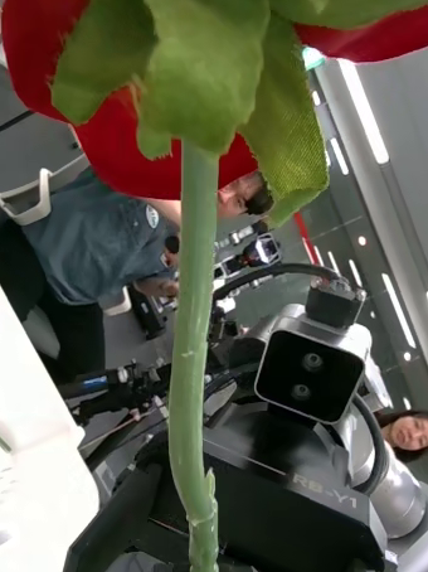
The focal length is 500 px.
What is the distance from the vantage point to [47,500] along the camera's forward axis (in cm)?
75.6

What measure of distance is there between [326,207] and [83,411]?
508.3 centimetres

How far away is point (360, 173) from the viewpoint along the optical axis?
5742 millimetres

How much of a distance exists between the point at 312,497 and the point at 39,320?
60.98 inches

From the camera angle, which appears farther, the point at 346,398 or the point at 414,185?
the point at 414,185

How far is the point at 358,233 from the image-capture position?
587.6 centimetres

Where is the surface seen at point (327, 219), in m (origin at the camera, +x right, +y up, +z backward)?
(1.326, 0.760, -5.877)

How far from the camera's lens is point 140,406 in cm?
118.1

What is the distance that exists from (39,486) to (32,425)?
0.520 feet

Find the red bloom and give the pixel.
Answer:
(39, 38)

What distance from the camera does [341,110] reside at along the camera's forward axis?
570.8cm

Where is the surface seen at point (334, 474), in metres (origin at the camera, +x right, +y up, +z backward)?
(0.056, -0.088, -0.223)

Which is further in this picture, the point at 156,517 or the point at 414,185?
the point at 414,185

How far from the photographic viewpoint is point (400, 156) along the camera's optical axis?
4653 mm

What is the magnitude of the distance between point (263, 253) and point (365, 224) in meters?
2.019

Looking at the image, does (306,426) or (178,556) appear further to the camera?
(306,426)

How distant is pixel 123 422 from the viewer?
119.3 centimetres

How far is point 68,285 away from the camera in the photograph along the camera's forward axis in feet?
4.984
